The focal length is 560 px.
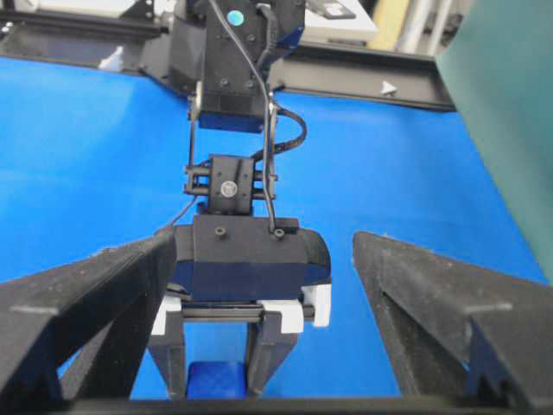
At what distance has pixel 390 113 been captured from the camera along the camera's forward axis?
0.789m

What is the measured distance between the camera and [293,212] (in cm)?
60.7

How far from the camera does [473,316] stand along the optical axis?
0.283ft

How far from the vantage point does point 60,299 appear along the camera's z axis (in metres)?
0.095

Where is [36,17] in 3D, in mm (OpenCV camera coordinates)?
(-349, -292, 830)

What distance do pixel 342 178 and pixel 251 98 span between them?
35.4 centimetres

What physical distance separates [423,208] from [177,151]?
0.958 feet

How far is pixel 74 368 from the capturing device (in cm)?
12.0

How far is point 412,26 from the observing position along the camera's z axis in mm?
2245

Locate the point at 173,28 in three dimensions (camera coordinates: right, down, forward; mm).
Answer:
(-131, -248, 744)

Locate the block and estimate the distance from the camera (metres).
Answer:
(216, 376), 0.378 metres

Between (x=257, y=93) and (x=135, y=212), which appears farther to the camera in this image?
(x=135, y=212)

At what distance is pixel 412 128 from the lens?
76.9 centimetres

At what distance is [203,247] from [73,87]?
0.521 m

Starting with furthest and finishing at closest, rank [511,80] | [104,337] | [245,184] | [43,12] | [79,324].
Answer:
[43,12]
[511,80]
[245,184]
[104,337]
[79,324]

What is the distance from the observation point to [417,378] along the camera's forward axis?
11.8 centimetres

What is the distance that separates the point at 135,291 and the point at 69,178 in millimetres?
498

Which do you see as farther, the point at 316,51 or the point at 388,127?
the point at 316,51
